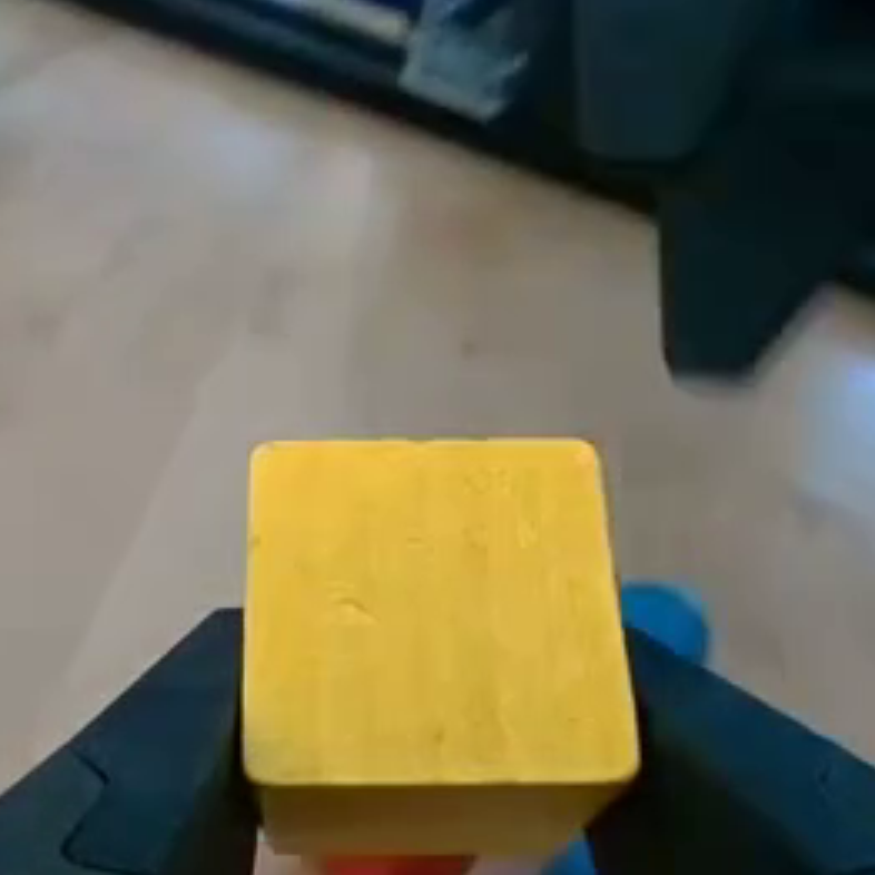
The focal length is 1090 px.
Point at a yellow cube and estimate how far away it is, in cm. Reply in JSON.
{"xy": [439, 696], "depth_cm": 8.0}
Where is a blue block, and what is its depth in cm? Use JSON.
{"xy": [682, 619], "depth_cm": 26.8}
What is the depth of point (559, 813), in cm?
8.4
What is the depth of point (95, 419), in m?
0.303
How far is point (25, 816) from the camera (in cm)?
6.7
